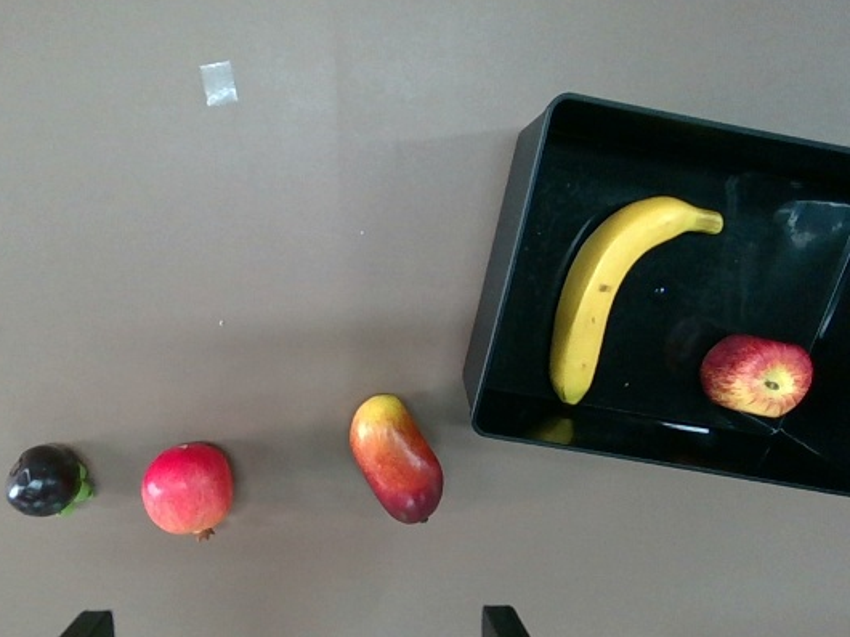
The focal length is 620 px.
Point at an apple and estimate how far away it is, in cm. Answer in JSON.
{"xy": [752, 374], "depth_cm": 48.9}
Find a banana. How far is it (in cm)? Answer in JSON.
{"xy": [605, 292], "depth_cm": 49.3}
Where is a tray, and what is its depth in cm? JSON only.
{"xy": [497, 316], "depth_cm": 43.9}
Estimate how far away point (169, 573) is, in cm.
61.8
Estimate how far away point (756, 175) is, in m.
0.504
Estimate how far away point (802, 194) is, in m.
0.508
